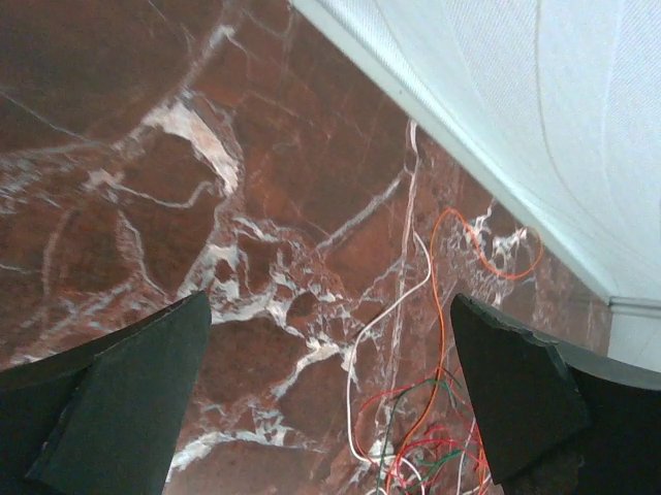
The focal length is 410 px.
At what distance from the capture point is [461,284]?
0.42m

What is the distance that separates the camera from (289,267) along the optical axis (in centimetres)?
27.9

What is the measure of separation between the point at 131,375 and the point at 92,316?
0.434ft

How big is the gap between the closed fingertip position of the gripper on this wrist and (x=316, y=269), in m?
0.15

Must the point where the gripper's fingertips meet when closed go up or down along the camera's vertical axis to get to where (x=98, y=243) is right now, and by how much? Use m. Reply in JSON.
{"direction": "up", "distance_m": 0.020}

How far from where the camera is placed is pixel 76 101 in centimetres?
19.4

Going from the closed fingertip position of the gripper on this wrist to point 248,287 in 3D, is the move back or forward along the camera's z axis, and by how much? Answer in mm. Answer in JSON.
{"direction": "forward", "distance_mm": 109}

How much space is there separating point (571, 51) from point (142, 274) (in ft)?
1.05

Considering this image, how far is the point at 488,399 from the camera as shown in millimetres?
114

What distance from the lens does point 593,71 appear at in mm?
294

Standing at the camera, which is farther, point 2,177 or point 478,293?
point 478,293

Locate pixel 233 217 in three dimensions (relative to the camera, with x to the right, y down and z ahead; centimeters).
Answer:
(-6.1, -2.0, 25.1)

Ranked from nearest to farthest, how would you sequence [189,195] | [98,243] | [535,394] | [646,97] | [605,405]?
[605,405] → [535,394] → [98,243] → [189,195] → [646,97]

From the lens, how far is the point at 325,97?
29.7cm

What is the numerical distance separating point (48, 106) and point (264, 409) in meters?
0.21

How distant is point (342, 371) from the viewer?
316mm

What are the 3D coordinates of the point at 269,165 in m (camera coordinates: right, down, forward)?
(-0.041, -0.055, 0.266)

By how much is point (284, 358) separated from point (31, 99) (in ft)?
0.66

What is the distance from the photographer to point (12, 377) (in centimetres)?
7.0

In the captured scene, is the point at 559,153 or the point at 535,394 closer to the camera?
the point at 535,394

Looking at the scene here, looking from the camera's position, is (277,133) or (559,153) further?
(559,153)

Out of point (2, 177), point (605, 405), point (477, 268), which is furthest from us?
point (477, 268)

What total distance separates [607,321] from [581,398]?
875 millimetres

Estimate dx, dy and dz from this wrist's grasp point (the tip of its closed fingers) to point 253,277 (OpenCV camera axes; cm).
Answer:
(-4.4, 0.1, 11.1)

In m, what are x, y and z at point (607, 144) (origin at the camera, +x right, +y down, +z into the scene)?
(0.255, -0.096, 0.369)

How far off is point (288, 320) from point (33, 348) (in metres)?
0.14

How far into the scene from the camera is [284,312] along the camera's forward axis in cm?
27.8
